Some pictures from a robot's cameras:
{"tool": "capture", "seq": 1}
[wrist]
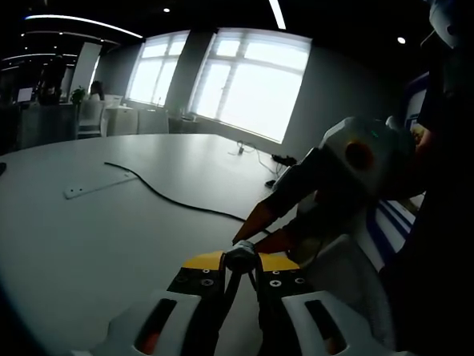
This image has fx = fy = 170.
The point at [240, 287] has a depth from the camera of twenty-nine centimetres.
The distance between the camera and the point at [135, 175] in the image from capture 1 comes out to fifty-six centimetres.
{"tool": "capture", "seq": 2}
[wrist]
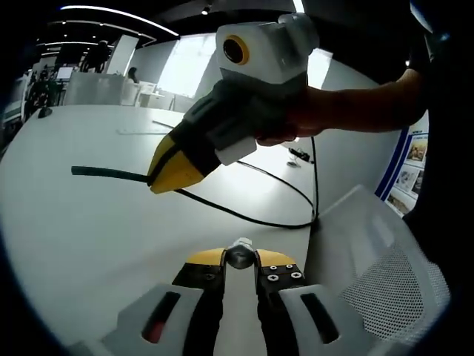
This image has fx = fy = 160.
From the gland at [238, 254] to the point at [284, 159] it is one hundred three centimetres.
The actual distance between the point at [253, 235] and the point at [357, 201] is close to thirty centimetres.
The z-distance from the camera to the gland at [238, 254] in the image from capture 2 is eleven centimetres.
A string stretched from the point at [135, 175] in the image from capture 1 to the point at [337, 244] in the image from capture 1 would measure sixty-eight centimetres.
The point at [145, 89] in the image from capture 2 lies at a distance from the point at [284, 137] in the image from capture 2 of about three hundred eighty-three centimetres.
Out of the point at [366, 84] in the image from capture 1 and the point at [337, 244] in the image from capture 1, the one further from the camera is the point at [366, 84] in the image from capture 1.
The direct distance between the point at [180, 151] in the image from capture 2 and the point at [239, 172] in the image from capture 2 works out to thirty-seven centimetres.
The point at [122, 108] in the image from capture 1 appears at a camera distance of two hundred seventy centimetres.
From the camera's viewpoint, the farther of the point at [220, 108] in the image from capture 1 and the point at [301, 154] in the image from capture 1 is the point at [220, 108] in the image from capture 1.
